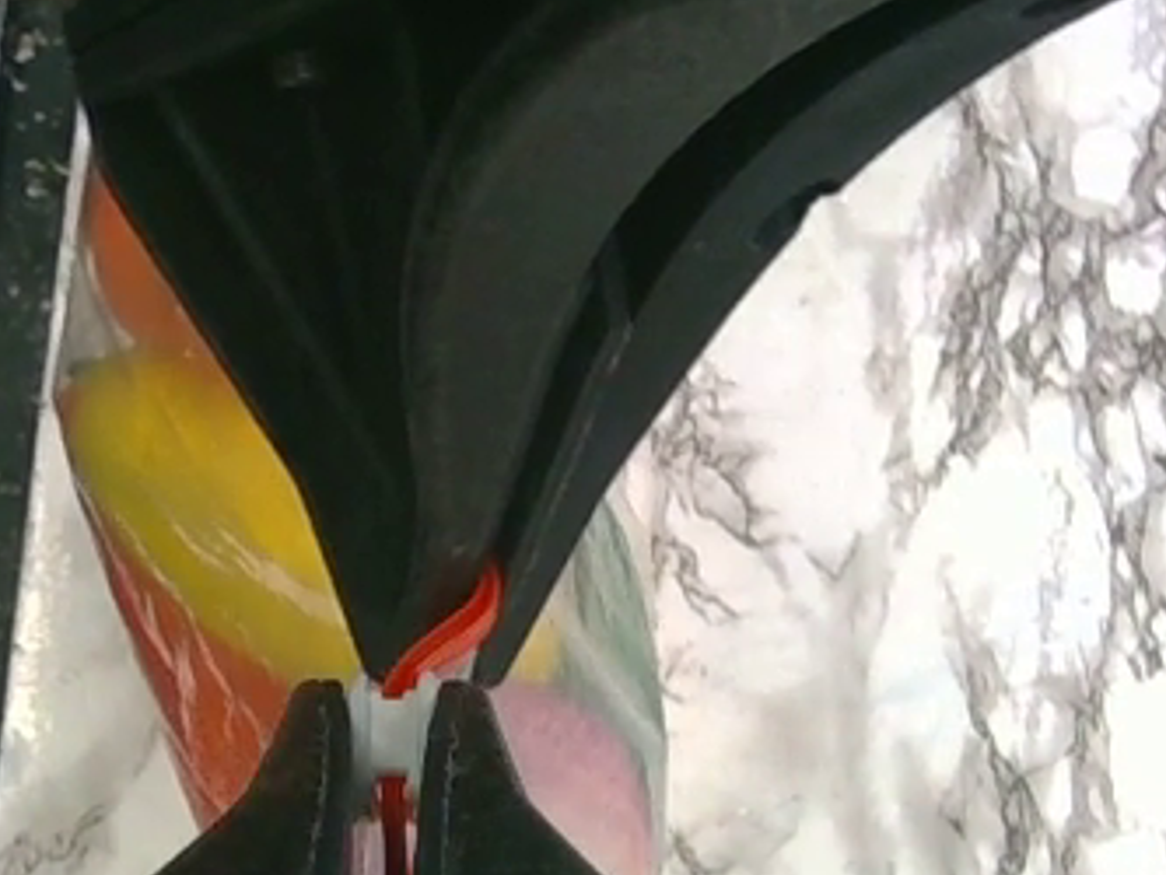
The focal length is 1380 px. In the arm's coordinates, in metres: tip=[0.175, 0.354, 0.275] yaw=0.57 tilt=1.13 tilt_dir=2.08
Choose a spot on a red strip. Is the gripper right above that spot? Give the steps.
Red strip: pixel (449, 624)
Where the gripper would land: (332, 826)
Error right in the picture ≈ 0.005 m
Error up in the picture ≈ 0.011 m
Picture right, in the arm's axes = (cos(yaw), sin(yaw)) = (cos(0.57), sin(0.57)) = (0.842, 0.540)
Picture up, in the arm's axes = (-sin(yaw), cos(yaw)) = (-0.540, 0.842)
Move = error right × picture right + error up × picture up = 0.005 × (0.842, 0.540) + 0.011 × (-0.540, 0.842) = (-0.002, 0.012) m
Goal = tip + move = (0.175, 0.354) + (-0.002, 0.012) = (0.173, 0.366) m
Distance to move = √((-0.002)² + 0.012²) = 0.012 m
Lined up (within 0.02 m)? 0.012 < 0.02, so yes
